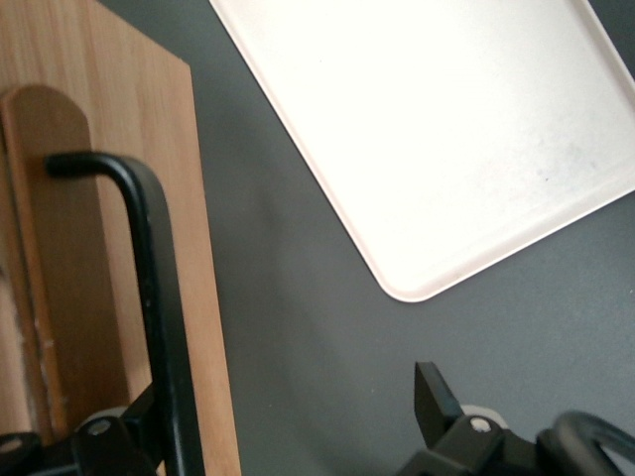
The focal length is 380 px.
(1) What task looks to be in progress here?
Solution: Unclear; maybe handling the wooden piece or tray.
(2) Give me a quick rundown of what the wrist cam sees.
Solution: A pale, round-cornered tray lies on a dark grey surface at the upper right, partly out of frame. On the left is a light wooden piece with a rounded wooden strip and a bent black bar in front of it. More black hardware with screws shows along the bottom edge.
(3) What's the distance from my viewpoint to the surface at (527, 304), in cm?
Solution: 36 cm
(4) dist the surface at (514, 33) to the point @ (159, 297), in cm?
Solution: 37 cm
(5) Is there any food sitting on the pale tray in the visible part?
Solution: No, it looks empty.
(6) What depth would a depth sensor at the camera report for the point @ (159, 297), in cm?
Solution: 11 cm
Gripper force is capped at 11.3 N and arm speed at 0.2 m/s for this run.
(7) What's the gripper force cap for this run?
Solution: 11.3 N
